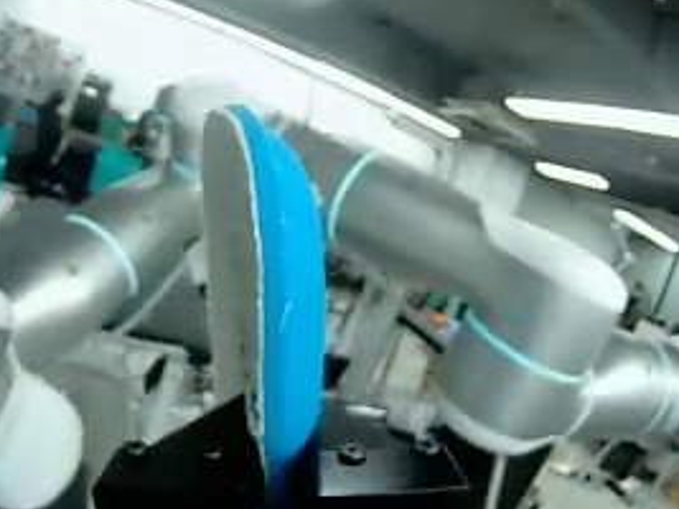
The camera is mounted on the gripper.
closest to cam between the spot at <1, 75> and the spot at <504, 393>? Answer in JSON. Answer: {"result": "spot at <504, 393>"}
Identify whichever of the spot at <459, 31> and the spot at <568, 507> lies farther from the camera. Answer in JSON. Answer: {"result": "spot at <459, 31>"}
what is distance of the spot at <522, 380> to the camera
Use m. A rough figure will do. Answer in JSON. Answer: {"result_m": 0.4}
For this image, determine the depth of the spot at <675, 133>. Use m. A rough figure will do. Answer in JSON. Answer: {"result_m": 3.4}
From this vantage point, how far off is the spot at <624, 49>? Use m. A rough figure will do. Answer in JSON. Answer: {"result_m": 3.7}
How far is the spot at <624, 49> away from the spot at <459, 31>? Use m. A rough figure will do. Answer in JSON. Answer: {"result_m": 2.2}
